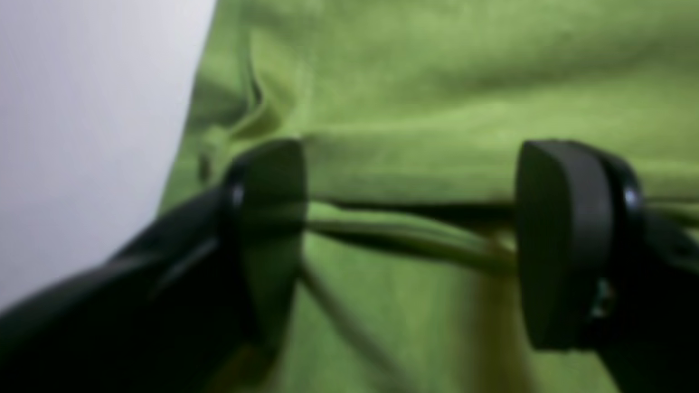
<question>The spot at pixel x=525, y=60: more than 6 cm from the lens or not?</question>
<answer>Yes.</answer>
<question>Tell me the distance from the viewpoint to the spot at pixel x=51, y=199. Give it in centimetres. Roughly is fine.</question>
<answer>Somewhere near 14 cm.</answer>
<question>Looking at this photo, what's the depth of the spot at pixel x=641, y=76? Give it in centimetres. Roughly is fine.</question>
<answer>It's 13 cm away.</answer>
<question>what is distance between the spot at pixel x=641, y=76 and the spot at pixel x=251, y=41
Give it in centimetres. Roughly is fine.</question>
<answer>Best guess: 11 cm.</answer>
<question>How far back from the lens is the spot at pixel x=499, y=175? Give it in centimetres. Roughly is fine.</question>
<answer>12 cm, roughly.</answer>
